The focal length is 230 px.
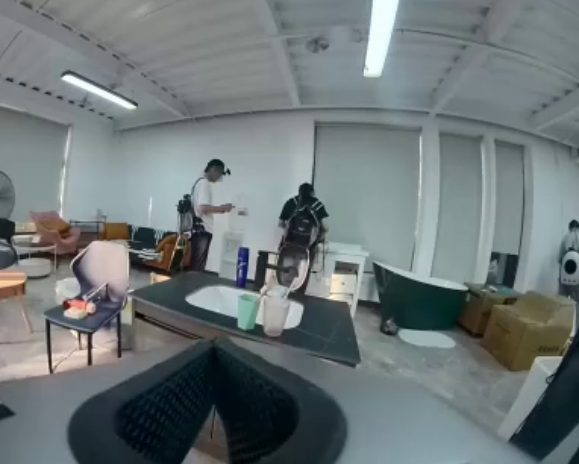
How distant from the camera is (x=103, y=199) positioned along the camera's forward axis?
362.1 centimetres

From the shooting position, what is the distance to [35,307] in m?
1.22

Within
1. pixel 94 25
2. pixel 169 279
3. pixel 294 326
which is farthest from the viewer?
pixel 94 25

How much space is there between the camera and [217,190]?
3.50 meters

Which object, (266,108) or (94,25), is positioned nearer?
(94,25)

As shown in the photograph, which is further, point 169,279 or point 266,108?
point 266,108

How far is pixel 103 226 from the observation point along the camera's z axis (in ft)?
10.30

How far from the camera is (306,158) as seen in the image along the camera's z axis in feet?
10.94

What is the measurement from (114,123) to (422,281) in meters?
5.88

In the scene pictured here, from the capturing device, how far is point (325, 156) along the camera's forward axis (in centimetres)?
337.9

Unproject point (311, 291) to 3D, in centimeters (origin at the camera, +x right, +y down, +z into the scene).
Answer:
(28.3, 72.8, 285.3)

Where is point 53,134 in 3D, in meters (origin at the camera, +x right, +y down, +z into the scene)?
(-3.940, -1.765, 2.389)

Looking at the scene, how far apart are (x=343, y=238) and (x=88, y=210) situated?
15.265ft

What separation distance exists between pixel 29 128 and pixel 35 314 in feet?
10.72

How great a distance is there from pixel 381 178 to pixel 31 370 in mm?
4140

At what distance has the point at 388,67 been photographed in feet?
7.75

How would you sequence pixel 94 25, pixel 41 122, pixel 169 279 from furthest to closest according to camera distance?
1. pixel 41 122
2. pixel 94 25
3. pixel 169 279

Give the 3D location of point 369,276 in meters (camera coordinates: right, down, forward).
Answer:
(1.102, 0.604, 3.228)

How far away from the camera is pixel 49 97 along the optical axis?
2059mm

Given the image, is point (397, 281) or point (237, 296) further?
point (397, 281)

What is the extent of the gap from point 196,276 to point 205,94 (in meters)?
3.15

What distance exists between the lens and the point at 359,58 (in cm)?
224.4

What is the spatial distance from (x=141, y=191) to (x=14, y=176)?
2.32 m
